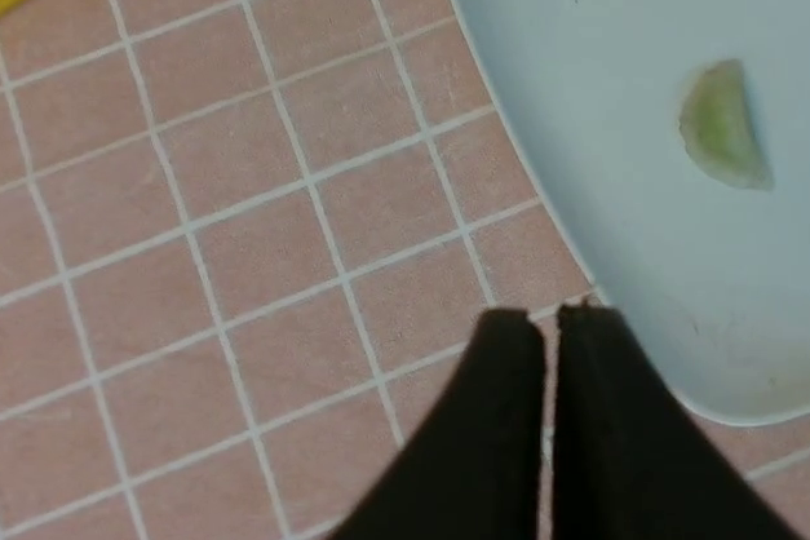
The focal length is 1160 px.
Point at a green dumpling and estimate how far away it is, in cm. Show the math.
Location: (717, 132)
Edge pixels: (704, 71), (734, 186)
Apparent span = √((734 - 704)² + (186 - 71)²) = 119 px
Physical span ≈ 4.4 cm
Depth = focal length · physical span / apparent span = 1160 · 4.4 / 119 = 42.9 cm
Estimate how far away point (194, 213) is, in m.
0.436
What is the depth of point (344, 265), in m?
0.430
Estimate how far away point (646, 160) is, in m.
0.430
